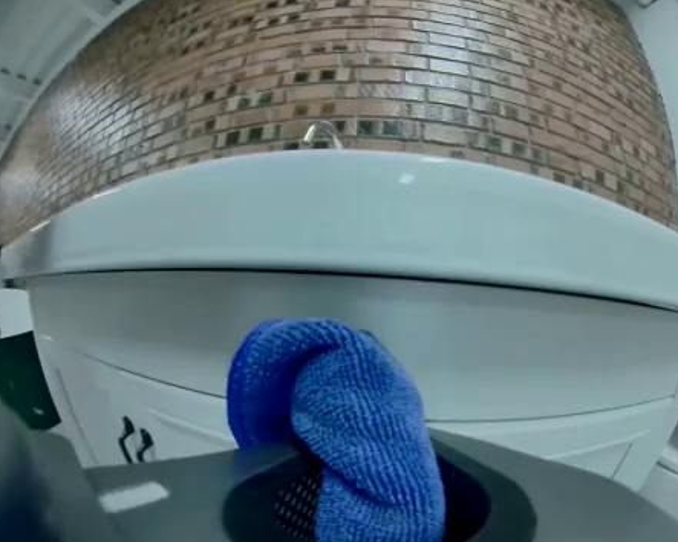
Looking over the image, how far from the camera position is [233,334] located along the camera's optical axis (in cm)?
14.5

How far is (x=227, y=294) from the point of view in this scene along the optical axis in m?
0.145

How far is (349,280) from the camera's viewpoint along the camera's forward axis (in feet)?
0.419

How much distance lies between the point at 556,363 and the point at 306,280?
6.58 inches

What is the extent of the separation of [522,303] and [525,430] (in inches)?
3.74

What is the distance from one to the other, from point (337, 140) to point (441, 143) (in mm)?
269

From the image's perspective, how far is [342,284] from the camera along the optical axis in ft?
0.423

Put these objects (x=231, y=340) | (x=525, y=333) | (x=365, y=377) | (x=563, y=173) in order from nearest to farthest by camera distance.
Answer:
(x=365, y=377) < (x=525, y=333) < (x=231, y=340) < (x=563, y=173)

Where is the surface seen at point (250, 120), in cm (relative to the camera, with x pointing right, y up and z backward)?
(-27.1, 44.8, -64.5)

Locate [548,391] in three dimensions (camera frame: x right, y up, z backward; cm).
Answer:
(13.7, -7.5, -10.0)

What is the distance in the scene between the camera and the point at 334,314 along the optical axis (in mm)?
130

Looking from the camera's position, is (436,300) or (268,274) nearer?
(436,300)

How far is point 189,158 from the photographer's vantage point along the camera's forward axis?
0.692m

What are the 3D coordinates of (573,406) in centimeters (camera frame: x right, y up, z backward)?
(16.5, -9.1, -9.4)

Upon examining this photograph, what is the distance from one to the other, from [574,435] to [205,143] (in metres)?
0.992

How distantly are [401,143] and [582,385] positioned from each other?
625mm

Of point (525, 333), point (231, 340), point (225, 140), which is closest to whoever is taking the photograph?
point (525, 333)

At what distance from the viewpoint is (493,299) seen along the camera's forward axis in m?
0.110

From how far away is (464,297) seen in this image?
4.50 inches

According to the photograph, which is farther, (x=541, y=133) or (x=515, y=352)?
(x=541, y=133)

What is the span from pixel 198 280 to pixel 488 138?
71.2 centimetres

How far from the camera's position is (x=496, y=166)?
1.692 feet

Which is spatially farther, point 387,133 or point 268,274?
point 387,133
